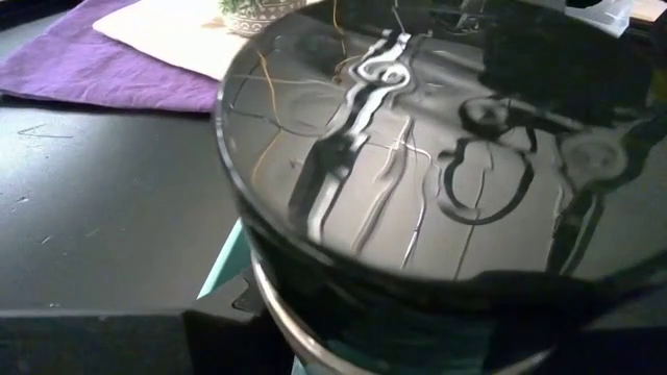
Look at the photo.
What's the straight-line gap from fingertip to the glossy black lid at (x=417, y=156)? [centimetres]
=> I'd put it at 4.4 centimetres.
